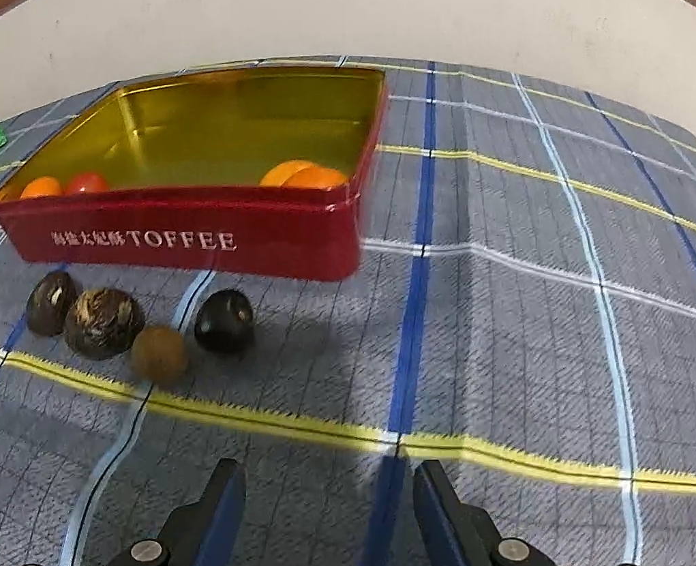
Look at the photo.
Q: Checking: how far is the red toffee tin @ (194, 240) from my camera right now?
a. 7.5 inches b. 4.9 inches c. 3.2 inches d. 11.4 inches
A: a.
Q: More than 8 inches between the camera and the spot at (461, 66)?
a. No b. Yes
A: b.
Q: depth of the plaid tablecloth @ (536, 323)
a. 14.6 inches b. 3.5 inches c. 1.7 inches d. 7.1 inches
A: d.
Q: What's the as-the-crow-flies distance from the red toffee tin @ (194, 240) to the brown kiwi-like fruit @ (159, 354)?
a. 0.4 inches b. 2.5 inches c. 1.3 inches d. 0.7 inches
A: b.
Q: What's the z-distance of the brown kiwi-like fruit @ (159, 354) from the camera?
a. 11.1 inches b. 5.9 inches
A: b.
